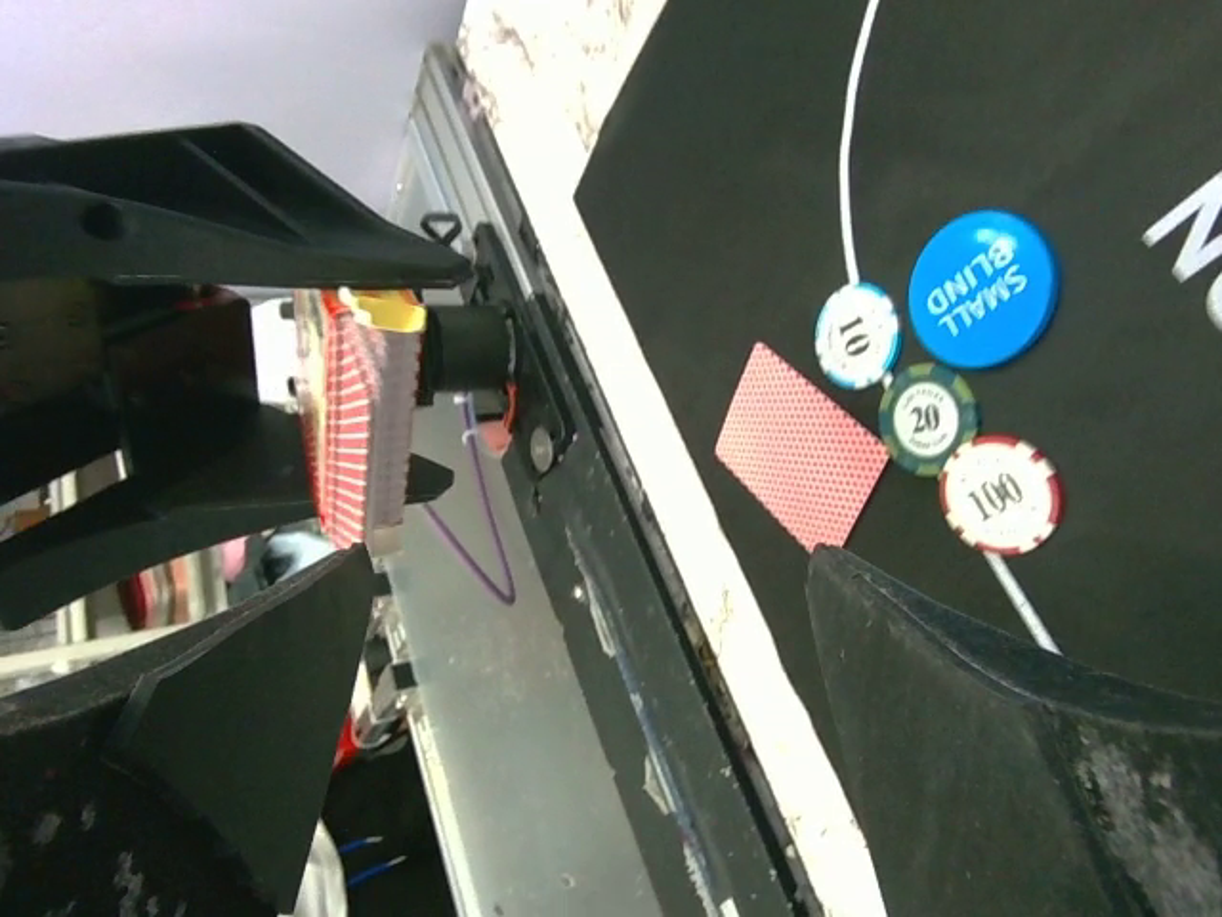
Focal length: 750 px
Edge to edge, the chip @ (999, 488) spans 4 cm.
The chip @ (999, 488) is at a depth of 25 cm.
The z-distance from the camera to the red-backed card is 33 cm.
